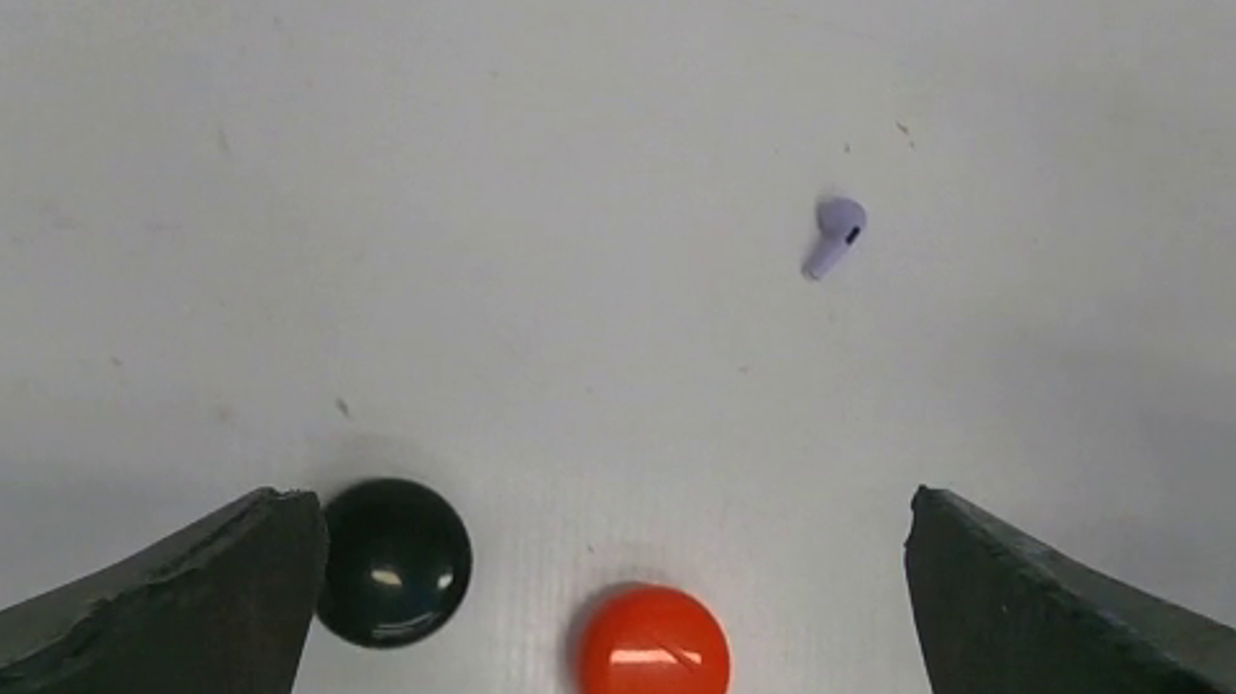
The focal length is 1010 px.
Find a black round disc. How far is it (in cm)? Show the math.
Pixel: (390, 562)
Endpoints: (389, 648), (404, 479)
Size in pixels = √((404 − 389)² + (648 − 479)²) = 170 px
Real size ≈ 4.8 cm
Depth = focal length × real size ÷ size in pixels = 1010 × 4.8 ÷ 170 = 28.5 cm
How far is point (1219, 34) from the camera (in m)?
0.45
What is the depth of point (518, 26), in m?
0.34
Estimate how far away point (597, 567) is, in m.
0.32
